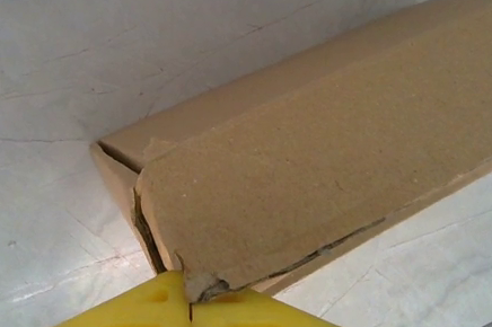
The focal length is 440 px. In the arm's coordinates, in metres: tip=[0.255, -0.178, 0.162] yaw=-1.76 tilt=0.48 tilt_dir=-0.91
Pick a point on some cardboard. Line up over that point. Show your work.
Cardboard: at (263, 177)
Where the gripper would land: (97, 174)
Offset right in the picture ≈ 0.012 m
Offset up in the picture ≈ 0.026 m
Picture right, in the arm's axes = (cos(yaw), sin(yaw)) = (cos(-1.76), sin(-1.76)) = (-0.188, -0.982)
Picture up, in the arm's axes = (-sin(yaw), cos(yaw)) = (0.982, -0.188)
Move = offset right × picture right + offset up × picture up = 0.012 × (-0.188, -0.982) + 0.026 × (0.982, -0.188) = (0.023, -0.017) m
Target = tip + move = (0.255, -0.178) + (0.023, -0.017) = (0.278, -0.195) m
Distance to move = √(0.023² + (-0.017)²) = 0.029 m
Lined up already (within 0.02 m)? 0.029 ≥ 0.02, so no
